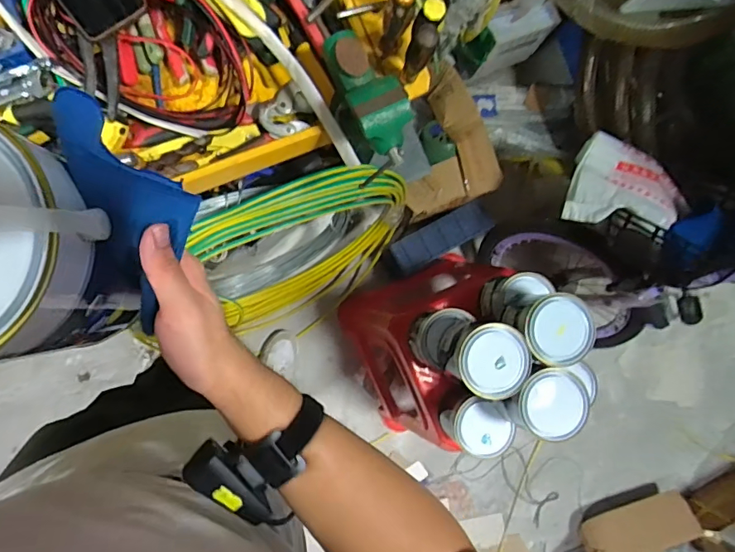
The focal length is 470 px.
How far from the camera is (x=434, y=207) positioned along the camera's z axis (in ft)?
3.587

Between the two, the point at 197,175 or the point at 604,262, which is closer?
the point at 197,175

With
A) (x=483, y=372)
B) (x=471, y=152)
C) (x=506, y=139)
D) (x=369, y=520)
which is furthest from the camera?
(x=506, y=139)

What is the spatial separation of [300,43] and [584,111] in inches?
29.92

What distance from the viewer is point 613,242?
0.872 meters

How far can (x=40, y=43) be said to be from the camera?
526mm

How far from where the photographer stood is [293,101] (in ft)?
1.975

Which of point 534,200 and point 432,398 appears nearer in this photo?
point 432,398

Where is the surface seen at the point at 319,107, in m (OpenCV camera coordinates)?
(-0.058, -0.200, 0.555)

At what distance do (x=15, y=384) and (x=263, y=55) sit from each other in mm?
1140

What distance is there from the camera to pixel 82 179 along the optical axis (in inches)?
11.24

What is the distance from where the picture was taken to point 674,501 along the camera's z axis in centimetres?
123.1

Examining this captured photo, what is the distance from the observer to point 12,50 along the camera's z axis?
0.517 metres

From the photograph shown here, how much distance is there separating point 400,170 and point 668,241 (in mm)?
579

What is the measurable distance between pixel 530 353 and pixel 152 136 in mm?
580

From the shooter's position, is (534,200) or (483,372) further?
(534,200)

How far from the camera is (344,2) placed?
1.890 ft

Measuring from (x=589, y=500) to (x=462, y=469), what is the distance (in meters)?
0.375

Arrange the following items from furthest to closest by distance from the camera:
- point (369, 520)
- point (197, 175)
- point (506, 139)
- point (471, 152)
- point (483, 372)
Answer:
1. point (506, 139)
2. point (471, 152)
3. point (483, 372)
4. point (197, 175)
5. point (369, 520)

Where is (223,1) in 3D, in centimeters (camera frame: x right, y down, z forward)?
(-16.8, -31.9, 54.2)

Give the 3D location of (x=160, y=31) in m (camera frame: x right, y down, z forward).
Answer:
(-0.251, -0.296, 0.565)

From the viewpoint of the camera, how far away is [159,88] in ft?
1.947

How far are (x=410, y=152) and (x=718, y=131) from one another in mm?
603
